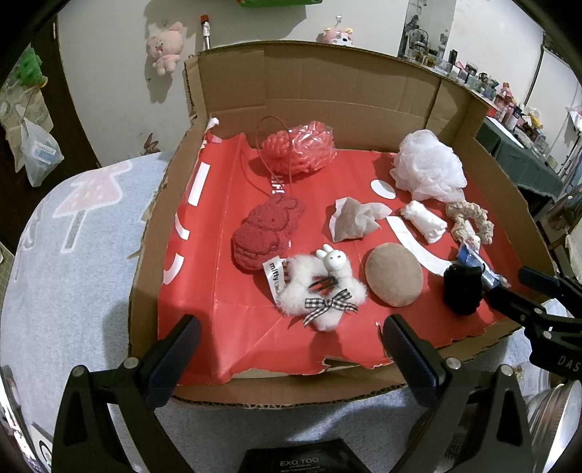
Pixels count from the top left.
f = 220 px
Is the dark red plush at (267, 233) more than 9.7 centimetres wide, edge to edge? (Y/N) N
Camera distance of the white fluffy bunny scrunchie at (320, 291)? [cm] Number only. 15.2
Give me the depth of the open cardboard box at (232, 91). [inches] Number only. 7.4
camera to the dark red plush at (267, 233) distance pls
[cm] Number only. 15.7
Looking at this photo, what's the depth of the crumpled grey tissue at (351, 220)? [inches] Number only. 6.8
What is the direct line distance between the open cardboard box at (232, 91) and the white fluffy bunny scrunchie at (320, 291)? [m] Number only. 0.219
